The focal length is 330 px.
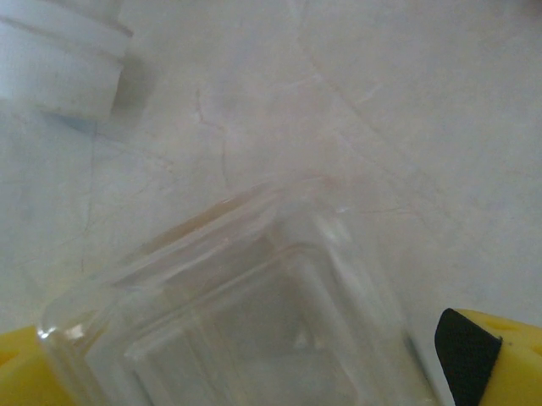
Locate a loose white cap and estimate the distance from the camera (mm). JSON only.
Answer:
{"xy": [59, 59], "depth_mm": 69}

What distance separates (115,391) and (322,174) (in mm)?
93

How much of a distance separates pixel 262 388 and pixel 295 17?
122 millimetres

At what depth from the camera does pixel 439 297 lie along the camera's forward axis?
12.0 centimetres

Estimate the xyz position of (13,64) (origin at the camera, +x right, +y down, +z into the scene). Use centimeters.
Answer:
(-5.3, -2.9, 6.8)

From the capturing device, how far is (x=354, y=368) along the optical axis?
0.116 metres

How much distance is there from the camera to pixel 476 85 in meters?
0.118

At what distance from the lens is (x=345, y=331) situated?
114 millimetres

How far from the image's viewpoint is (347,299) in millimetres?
114

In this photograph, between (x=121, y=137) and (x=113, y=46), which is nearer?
(x=113, y=46)

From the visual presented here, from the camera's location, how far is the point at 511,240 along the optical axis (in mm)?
124

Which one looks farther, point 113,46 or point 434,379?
point 434,379

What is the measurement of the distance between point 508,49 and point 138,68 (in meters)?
0.128

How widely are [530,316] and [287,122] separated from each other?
119 mm

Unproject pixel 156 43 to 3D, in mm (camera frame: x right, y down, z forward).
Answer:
(-33, -48, 99)

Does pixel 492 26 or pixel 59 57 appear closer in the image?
pixel 59 57

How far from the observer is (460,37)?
4.56 inches

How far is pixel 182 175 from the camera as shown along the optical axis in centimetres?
10.3
